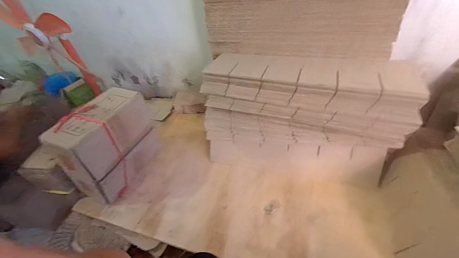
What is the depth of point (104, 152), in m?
0.643
